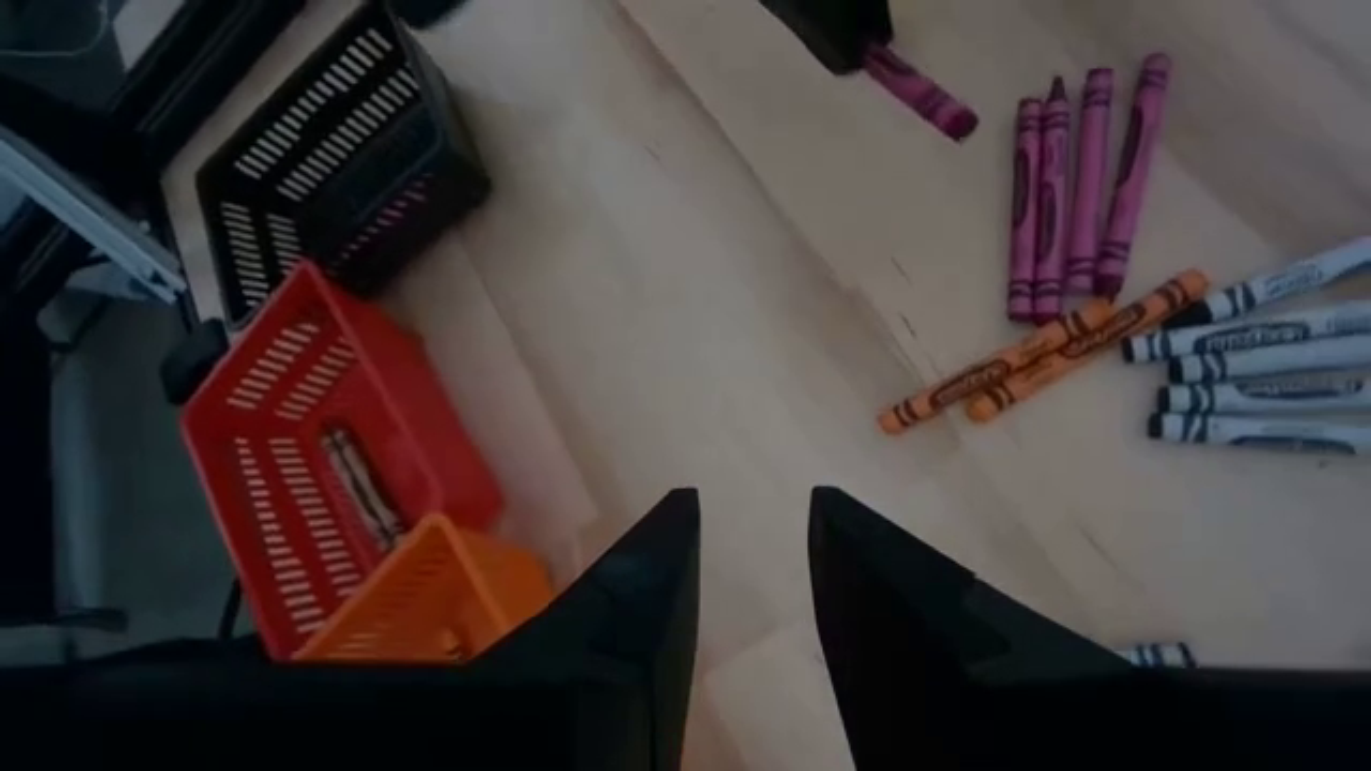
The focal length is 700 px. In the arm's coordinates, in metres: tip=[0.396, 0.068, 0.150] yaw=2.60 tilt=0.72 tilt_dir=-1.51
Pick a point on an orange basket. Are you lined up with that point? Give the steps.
Orange basket: pixel (440, 575)
Where the gripper would land if it went straight down: (917, 526)
Offset right in the picture ≈ -0.186 m
Offset up in the picture ≈ -0.019 m
Picture right, in the arm's axes = (cos(yaw), sin(yaw)) = (cos(2.60), sin(2.60)) = (-0.857, 0.516)
Picture up, in the arm's axes = (-sin(yaw), cos(yaw)) = (-0.516, -0.857)
Move = offset right * picture right + offset up * picture up = -0.186 * (-0.857, 0.516) + (-0.019) * (-0.516, -0.857) = (0.169, -0.080) m
New position = tip + move = (0.396, 0.068) + (0.169, -0.080) = (0.565, -0.012) m
Distance to move = sqrt(0.169^2 + (-0.080)^2) = 0.187 m
Lined up (within 0.02 m)? 0.187 >= 0.02, so no
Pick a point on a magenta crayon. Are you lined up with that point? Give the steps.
Magenta crayon: pixel (1149, 95)
Where the gripper would land if it went straight down: (917, 526)
Offset right in the picture ≈ 0.086 m
Offset up in the picture ≈ 0.142 m
Picture right, in the arm's axes = (cos(yaw), sin(yaw)) = (cos(2.60), sin(2.60)) = (-0.857, 0.516)
Picture up, in the arm's axes = (-sin(yaw), cos(yaw)) = (-0.516, -0.857)
Move = offset right * picture right + offset up * picture up = 0.086 * (-0.857, 0.516) + 0.142 * (-0.516, -0.857) = (-0.147, -0.077) m
New position = tip + move = (0.396, 0.068) + (-0.147, -0.077) = (0.249, -0.009) m
Distance to move = sqrt((-0.147)^2 + (-0.077)^2) = 0.166 m
Lined up (within 0.02 m)? 0.166 >= 0.02, so no
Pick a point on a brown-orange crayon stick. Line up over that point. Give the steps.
Brown-orange crayon stick: pixel (1183, 290)
Where the gripper would land if it went straight down: (917, 526)
Offset right in the picture ≈ 0.087 m
Offset up in the picture ≈ 0.072 m
Picture right, in the arm's axes = (cos(yaw), sin(yaw)) = (cos(2.60), sin(2.60)) = (-0.857, 0.516)
Picture up, in the arm's axes = (-sin(yaw), cos(yaw)) = (-0.516, -0.857)
Move = offset right * picture right + offset up * picture up = 0.087 * (-0.857, 0.516) + 0.072 * (-0.516, -0.857) = (-0.112, -0.017) m
New position = tip + move = (0.396, 0.068) + (-0.112, -0.017) = (0.284, 0.051) m
Distance to move = sqrt((-0.112)^2 + (-0.017)^2) = 0.113 m
Lined up before moving (within 0.02 m)? 0.113 >= 0.02, so no
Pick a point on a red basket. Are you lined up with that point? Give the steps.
Red basket: pixel (322, 367)
Where the gripper would land if it went straight down: (917, 526)
Offset right in the picture ≈ -0.289 m
Offset up in the picture ≈ 0.083 m
Picture right, in the arm's axes = (cos(yaw), sin(yaw)) = (cos(2.60), sin(2.60)) = (-0.857, 0.516)
Picture up, in the arm's axes = (-sin(yaw), cos(yaw)) = (-0.516, -0.857)
Move = offset right * picture right + offset up * picture up = -0.289 * (-0.857, 0.516) + 0.083 * (-0.516, -0.857) = (0.205, -0.220) m
New position = tip + move = (0.396, 0.068) + (0.205, -0.220) = (0.601, -0.152) m
Distance to move = sqrt(0.205^2 + (-0.220)^2) = 0.301 m
Lined up (within 0.02 m)? 0.301 >= 0.02, so no
